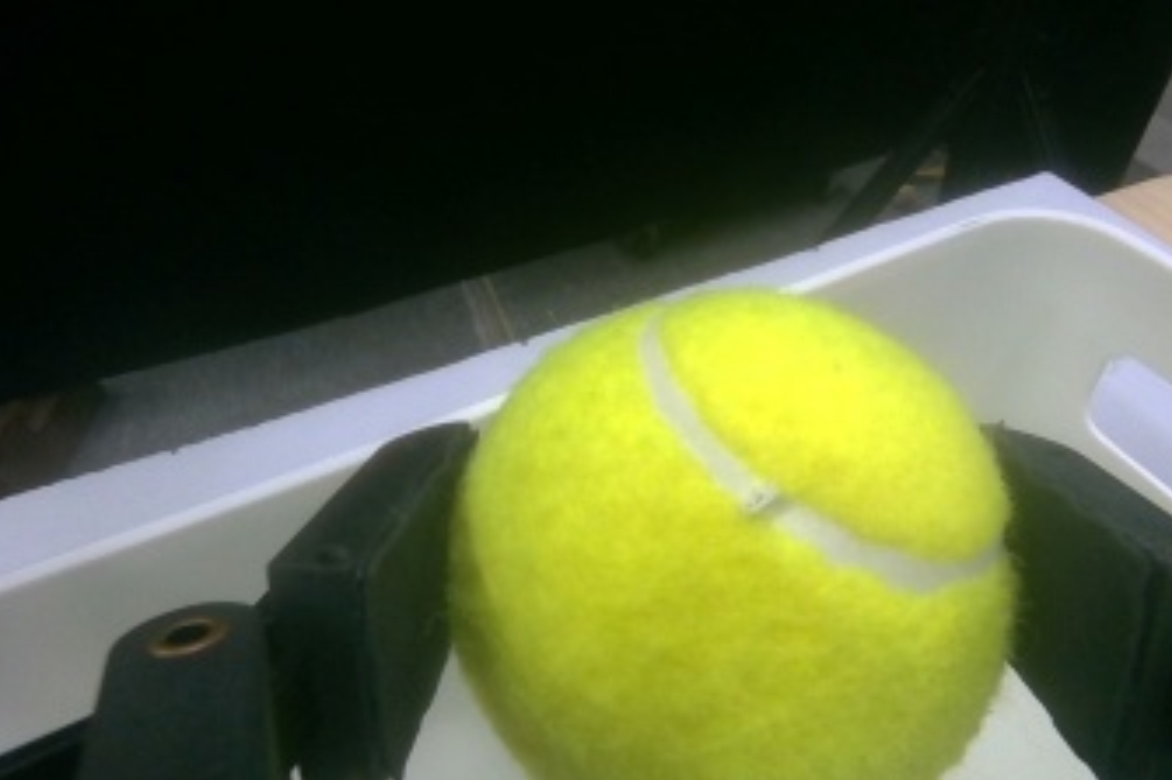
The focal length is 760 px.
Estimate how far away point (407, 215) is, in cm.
106.9
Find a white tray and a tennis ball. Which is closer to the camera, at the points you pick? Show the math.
White tray: at (1040, 299), depth ≈ 16.4 cm
Tennis ball: at (729, 571), depth ≈ 7.1 cm
Compare the depths: 7.1 < 16.4
Answer: tennis ball
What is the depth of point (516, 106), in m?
1.003
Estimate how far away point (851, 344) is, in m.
0.083
